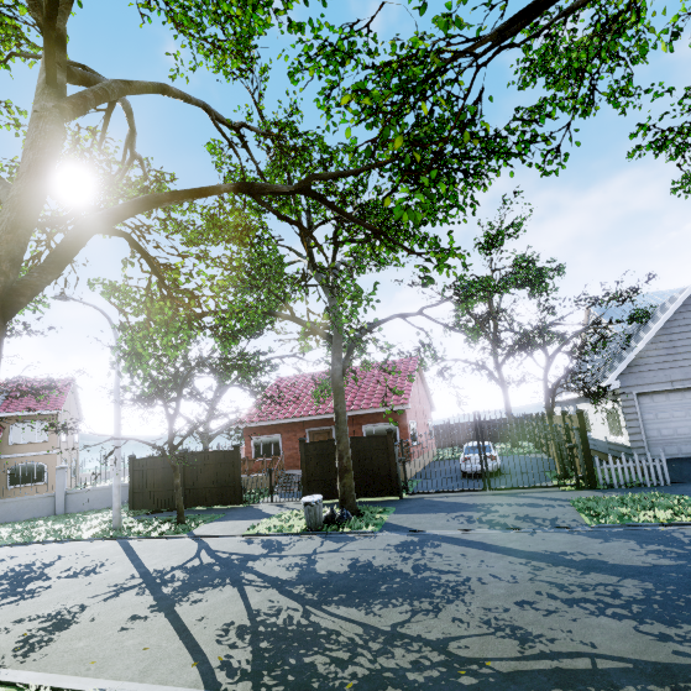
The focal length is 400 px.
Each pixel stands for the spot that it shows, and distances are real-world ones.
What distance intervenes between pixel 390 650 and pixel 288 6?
1006cm

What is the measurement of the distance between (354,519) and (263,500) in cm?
608

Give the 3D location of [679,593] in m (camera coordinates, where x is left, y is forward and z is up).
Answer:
(-4.93, 5.46, -3.68)

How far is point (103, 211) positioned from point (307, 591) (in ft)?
23.8

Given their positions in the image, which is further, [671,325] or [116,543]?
[671,325]

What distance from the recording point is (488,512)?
11315 millimetres

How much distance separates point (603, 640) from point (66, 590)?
34.5 feet

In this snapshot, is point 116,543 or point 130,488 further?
point 130,488

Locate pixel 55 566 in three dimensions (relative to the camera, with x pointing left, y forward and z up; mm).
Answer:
(7998, 10984, -6153)

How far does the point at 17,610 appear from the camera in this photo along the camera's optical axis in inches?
315

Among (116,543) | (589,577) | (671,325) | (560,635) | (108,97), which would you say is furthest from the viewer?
(671,325)

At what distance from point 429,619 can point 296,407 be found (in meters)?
18.3

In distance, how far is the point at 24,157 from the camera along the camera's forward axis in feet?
19.4

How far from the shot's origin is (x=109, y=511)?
20249 mm

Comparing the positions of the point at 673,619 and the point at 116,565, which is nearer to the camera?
the point at 673,619

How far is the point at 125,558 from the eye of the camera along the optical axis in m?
11.1

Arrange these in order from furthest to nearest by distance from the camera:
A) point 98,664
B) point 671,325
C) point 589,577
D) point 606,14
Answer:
point 671,325 > point 606,14 > point 589,577 > point 98,664

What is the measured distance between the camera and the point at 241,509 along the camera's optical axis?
16173mm

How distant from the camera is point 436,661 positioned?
4580 mm

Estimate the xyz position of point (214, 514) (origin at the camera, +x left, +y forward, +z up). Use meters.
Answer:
(5.21, 15.77, -6.84)

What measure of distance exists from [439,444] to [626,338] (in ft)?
71.8

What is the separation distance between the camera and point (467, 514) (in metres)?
11.3

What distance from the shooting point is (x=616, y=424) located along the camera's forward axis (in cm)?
1551
